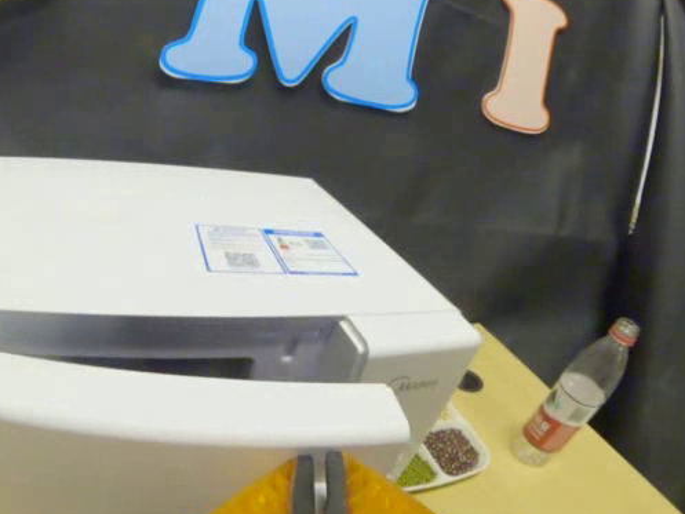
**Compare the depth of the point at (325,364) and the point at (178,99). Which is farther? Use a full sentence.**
Comparing the point at (178,99) and the point at (325,364), the more distant object is the point at (178,99).

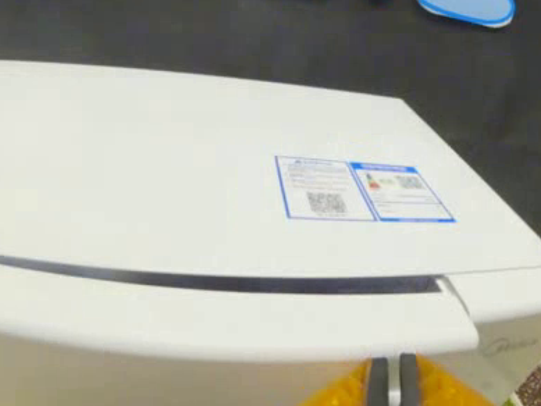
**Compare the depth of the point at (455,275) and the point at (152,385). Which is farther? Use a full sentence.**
Comparing the point at (152,385) and the point at (455,275), the more distant object is the point at (455,275).

